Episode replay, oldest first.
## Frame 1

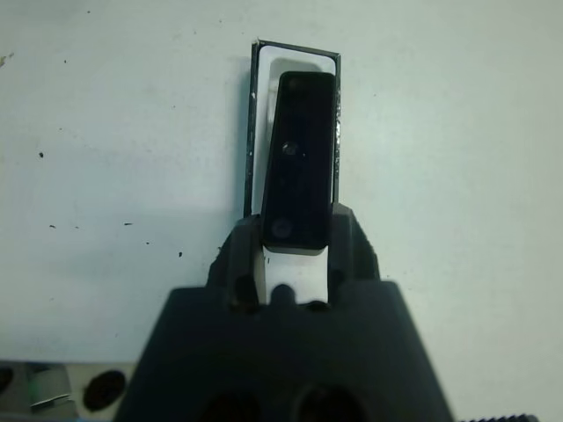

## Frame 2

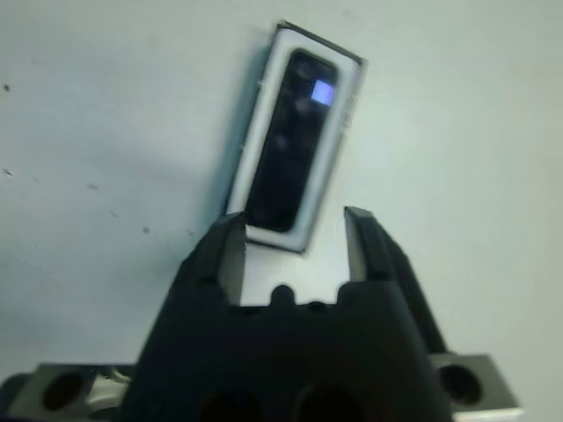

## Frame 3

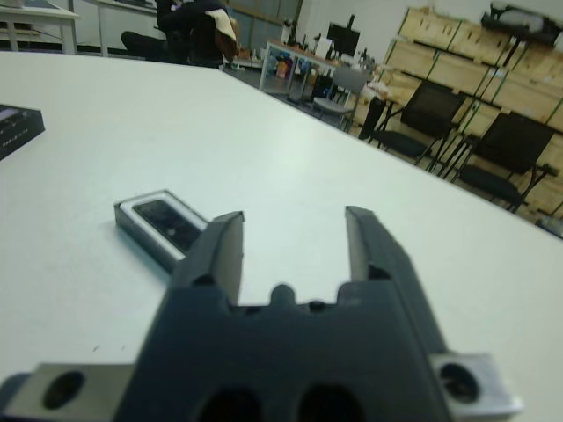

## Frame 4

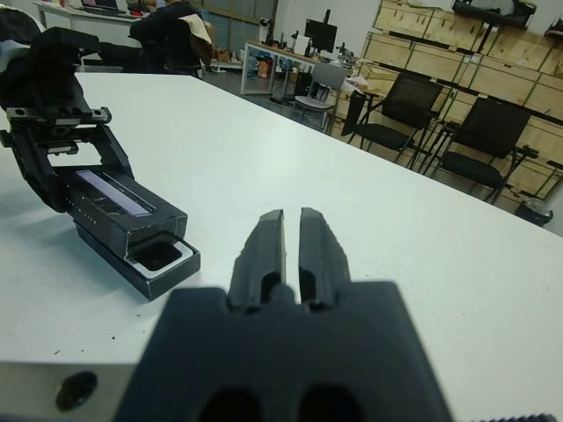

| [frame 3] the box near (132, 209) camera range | 215 mm. |
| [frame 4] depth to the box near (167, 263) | 207 mm. |
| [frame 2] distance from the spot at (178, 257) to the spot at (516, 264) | 248 mm. |
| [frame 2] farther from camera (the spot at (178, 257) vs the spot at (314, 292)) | The spot at (314, 292). |
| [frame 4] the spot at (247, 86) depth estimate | 3742 mm. |
